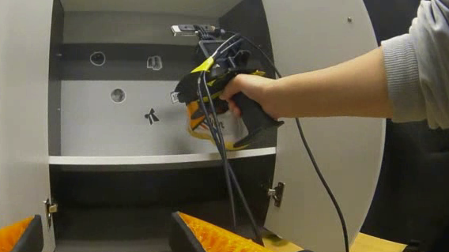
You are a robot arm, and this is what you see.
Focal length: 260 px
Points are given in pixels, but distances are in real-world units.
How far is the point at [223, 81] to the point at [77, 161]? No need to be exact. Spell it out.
twenty-seven centimetres
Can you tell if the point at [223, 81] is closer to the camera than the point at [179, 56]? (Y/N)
Y
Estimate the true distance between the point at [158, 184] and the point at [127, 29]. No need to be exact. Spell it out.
forty-nine centimetres
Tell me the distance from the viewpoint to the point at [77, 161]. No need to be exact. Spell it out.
thirty-four centimetres
